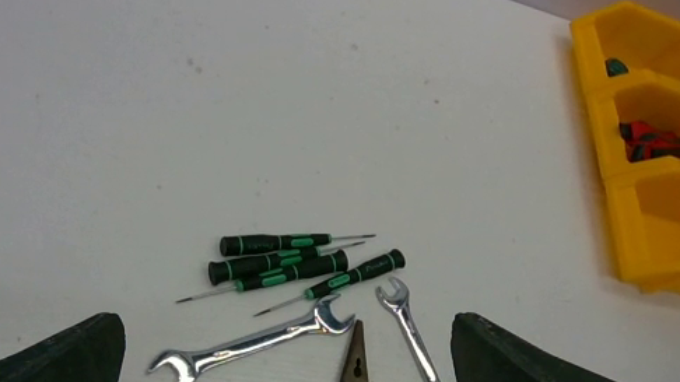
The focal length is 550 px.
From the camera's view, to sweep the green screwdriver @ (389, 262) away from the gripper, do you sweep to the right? yes
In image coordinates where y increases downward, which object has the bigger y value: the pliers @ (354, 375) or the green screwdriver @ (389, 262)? the pliers
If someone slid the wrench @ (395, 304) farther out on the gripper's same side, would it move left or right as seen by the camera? right
